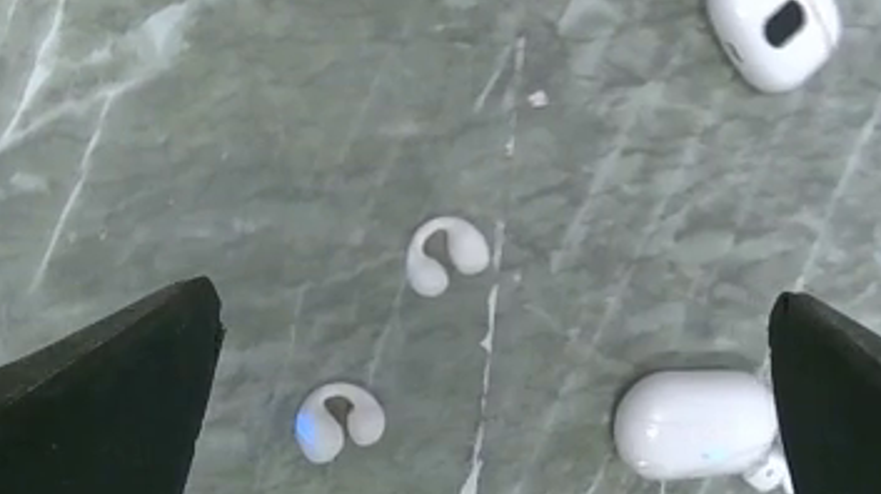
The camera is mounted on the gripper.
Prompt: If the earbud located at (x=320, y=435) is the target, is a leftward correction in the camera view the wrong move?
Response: No

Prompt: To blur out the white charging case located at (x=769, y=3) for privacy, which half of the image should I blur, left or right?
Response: Right

